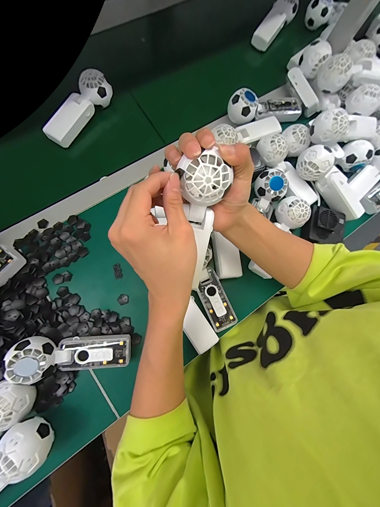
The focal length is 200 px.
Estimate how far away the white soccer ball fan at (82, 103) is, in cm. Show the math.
Edge pixels: (103, 74), (55, 143)
True span ≈ 17.5 cm
Span in pixels = √((103 − 55)² + (143 − 74)²) = 84 px
Depth = focal length × true span / span in pixels = 200 × 17.5 / 84 = 41.7 cm
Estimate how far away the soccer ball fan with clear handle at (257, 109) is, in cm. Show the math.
Edge pixels: (227, 110), (301, 105)
True span ≈ 16.8 cm
Span in pixels = √((301 − 227)² + (110 − 105)²) = 74 px
Depth = focal length × true span / span in pixels = 200 × 16.8 / 74 = 45.4 cm
